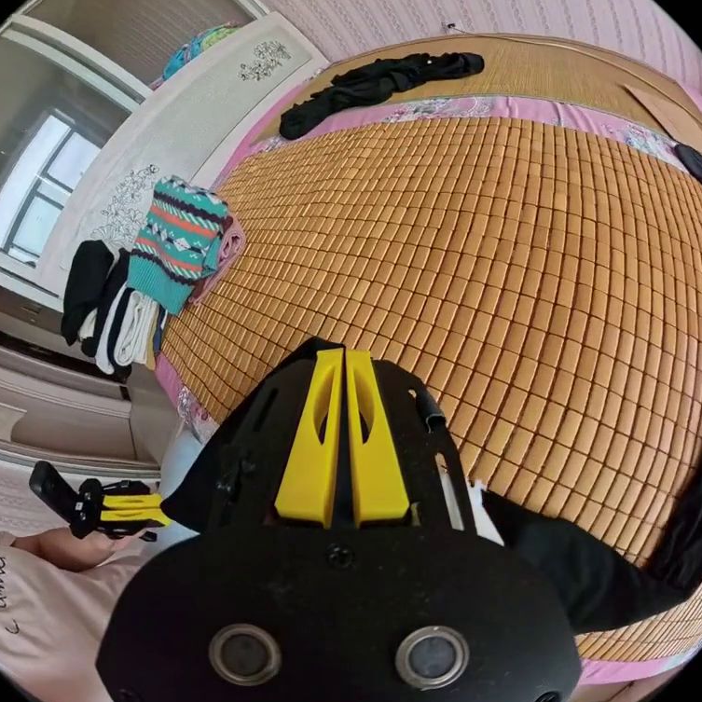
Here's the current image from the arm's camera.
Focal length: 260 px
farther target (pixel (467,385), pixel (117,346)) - pixel (117,346)
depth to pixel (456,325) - 31cm
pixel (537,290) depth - 27cm
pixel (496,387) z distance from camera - 27cm
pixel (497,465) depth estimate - 24cm
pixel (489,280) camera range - 30cm
